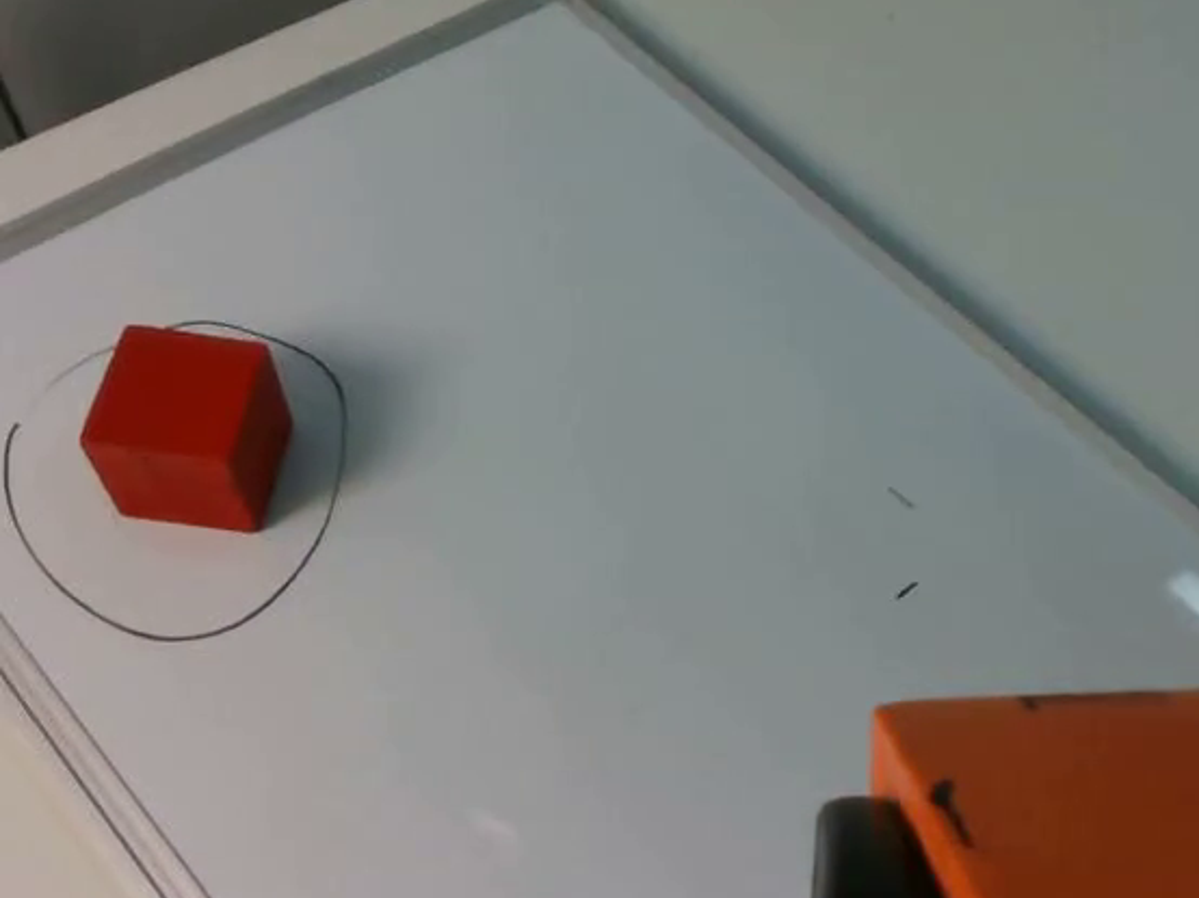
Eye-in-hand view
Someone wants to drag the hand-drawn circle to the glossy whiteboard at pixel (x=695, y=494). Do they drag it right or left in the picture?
right
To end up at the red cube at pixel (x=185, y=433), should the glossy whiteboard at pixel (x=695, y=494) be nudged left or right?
left
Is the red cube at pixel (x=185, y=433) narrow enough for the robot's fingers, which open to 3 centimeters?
no
